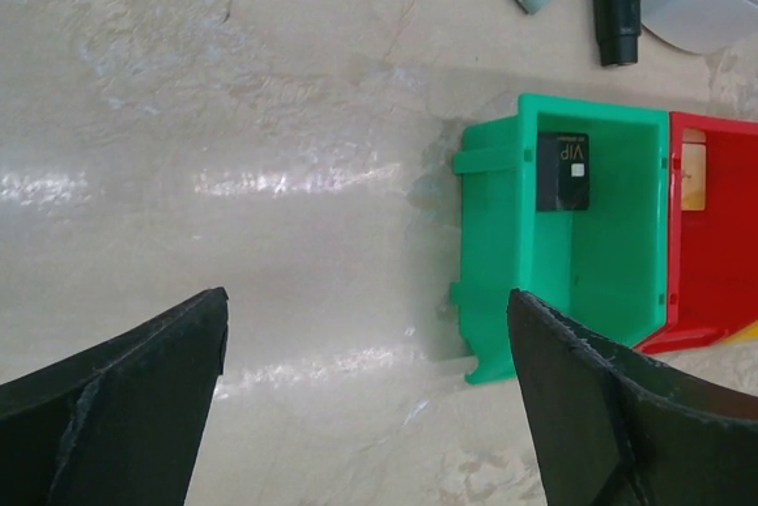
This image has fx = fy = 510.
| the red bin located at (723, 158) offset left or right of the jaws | 275mm to the right |
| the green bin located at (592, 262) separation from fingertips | 268mm |
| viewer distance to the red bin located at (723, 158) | 405mm |
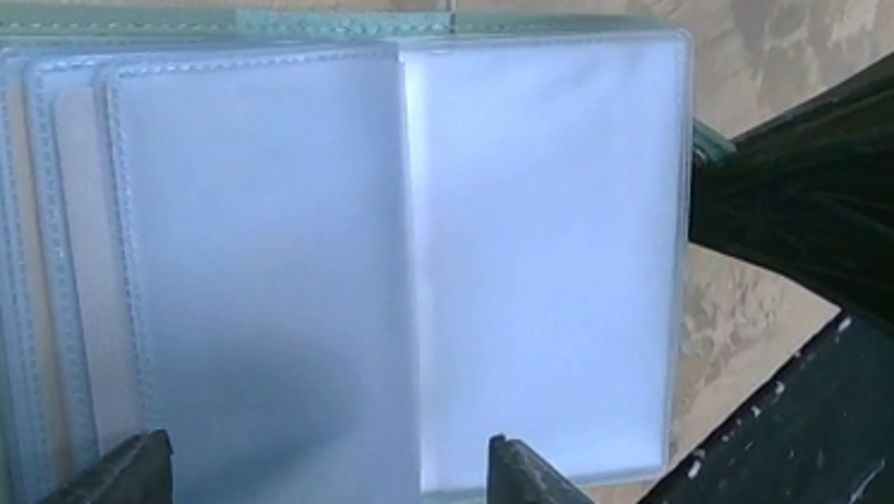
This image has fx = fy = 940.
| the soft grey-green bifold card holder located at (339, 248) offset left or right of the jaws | 2mm to the right |
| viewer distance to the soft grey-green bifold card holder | 161mm |
